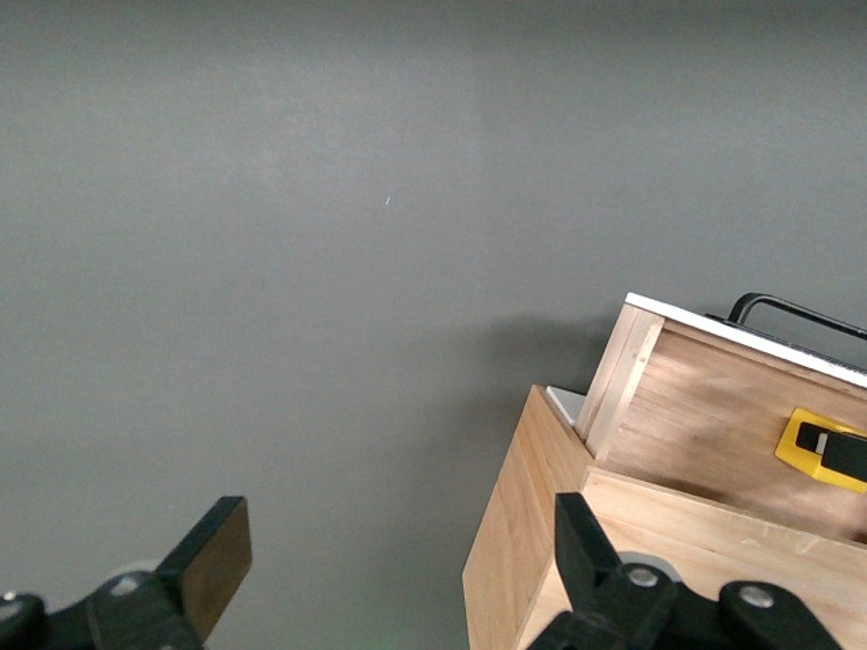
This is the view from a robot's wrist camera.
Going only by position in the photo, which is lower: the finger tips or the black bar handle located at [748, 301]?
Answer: the finger tips
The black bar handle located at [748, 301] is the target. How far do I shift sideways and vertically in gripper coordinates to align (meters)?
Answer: right by 0.257, up by 0.063
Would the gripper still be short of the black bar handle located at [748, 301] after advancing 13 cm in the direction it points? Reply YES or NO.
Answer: YES
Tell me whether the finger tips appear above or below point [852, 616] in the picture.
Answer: above
